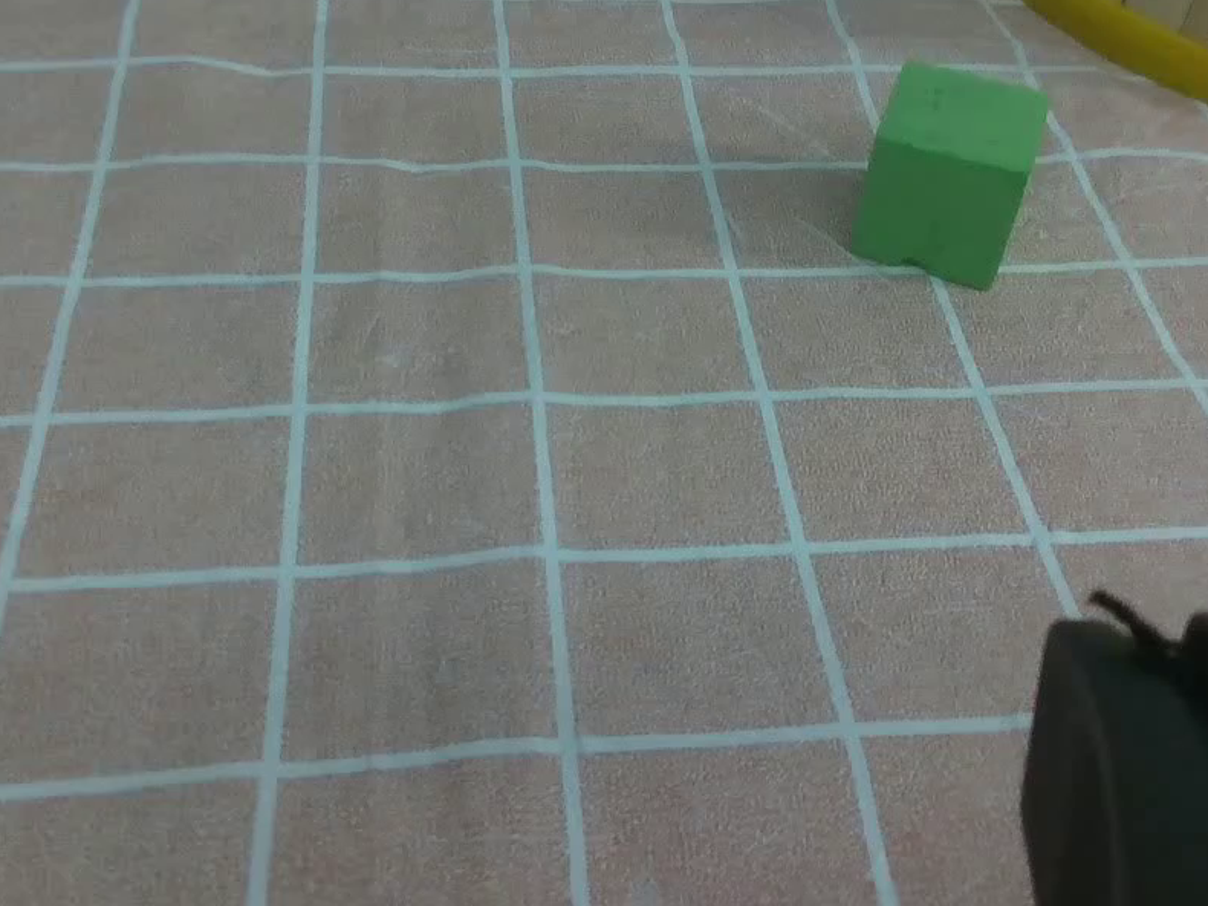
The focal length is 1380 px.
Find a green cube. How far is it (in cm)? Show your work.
Pixel: (956, 146)
Edges: (922, 268), (975, 76)
Size in pixels = √((975 - 922)² + (268 - 76)²) = 199 px
Physical size ≈ 4.1 cm
Depth = focal length · physical size / size in pixels = 1380 · 4.1 / 199 = 28.4 cm
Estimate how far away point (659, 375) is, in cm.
26.8
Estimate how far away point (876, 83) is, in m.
0.342
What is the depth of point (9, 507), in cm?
23.3
